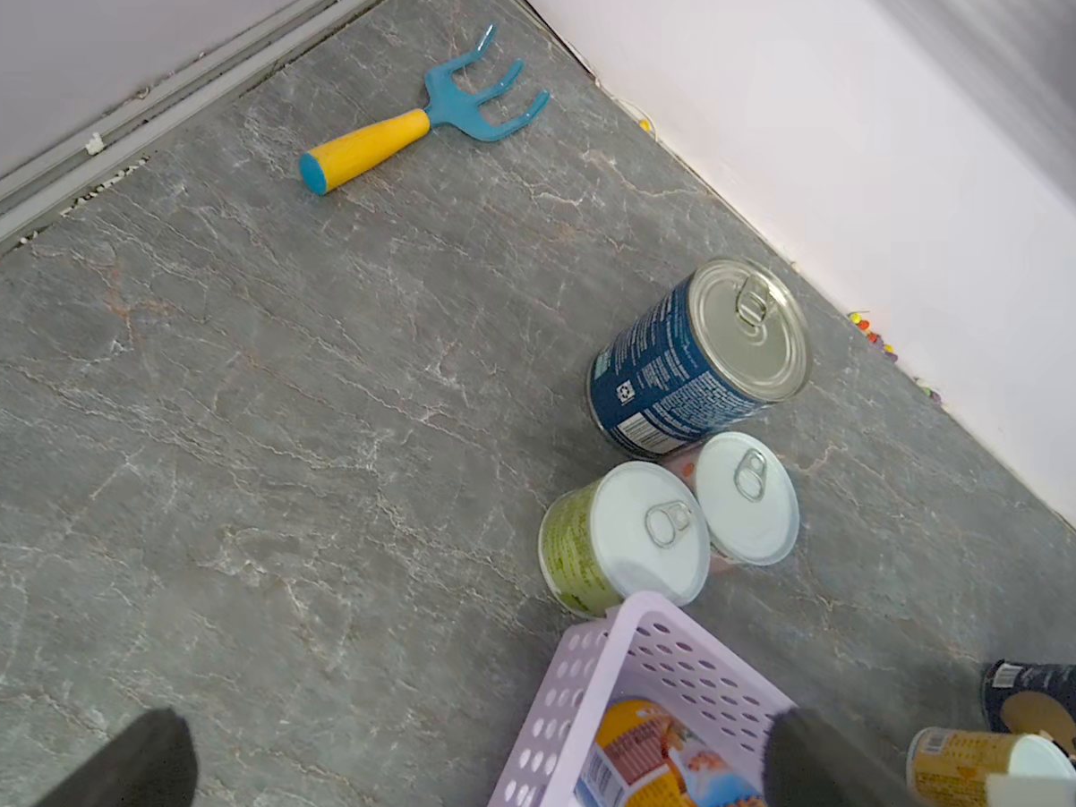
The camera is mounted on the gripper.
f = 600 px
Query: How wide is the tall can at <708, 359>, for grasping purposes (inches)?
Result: 3.0 in
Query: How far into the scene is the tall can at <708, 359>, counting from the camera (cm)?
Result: 31.8 cm
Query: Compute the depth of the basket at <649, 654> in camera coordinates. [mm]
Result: 313 mm
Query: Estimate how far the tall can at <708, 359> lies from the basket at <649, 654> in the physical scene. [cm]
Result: 14.7 cm
